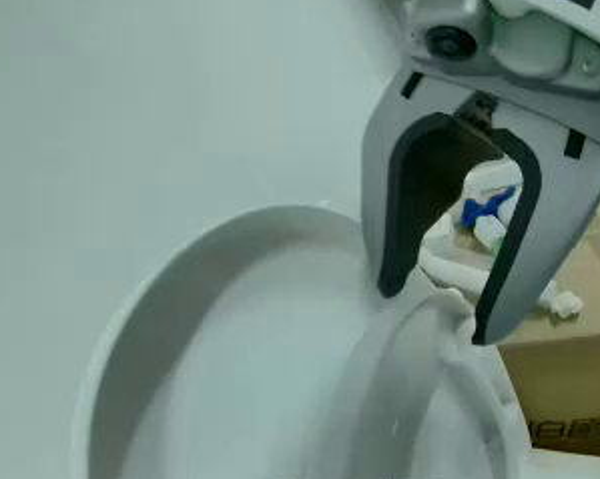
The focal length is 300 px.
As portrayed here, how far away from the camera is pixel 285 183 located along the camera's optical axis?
25.64 inches

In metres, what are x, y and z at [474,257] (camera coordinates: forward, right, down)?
(0.514, 0.319, 0.018)

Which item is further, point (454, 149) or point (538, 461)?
point (538, 461)

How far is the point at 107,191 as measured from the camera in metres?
0.366

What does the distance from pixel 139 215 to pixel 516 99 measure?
1.339 ft

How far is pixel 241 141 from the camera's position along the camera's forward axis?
23.17 inches

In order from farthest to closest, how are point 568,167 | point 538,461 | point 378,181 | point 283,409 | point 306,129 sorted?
point 306,129
point 538,461
point 283,409
point 378,181
point 568,167

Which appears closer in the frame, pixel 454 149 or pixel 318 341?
pixel 454 149

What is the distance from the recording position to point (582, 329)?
300 mm

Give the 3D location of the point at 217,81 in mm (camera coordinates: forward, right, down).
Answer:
(589, -156, -308)

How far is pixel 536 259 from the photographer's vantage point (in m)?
0.094

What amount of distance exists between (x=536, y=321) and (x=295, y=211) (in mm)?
395

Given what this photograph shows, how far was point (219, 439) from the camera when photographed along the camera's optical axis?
13.6 centimetres

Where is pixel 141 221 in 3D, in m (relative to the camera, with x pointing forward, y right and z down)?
(0.391, -0.205, -0.031)

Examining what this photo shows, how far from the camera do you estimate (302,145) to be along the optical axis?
2.428ft

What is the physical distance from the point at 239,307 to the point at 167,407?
0.072m

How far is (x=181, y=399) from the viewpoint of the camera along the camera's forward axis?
0.134m

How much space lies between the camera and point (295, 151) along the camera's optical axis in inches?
28.12

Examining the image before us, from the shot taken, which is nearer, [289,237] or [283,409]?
[283,409]

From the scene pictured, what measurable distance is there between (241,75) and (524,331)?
2.340 ft

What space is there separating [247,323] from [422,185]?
0.410 ft

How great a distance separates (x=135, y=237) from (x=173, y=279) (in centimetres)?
27.4

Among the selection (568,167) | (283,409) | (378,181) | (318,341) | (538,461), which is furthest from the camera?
(538,461)
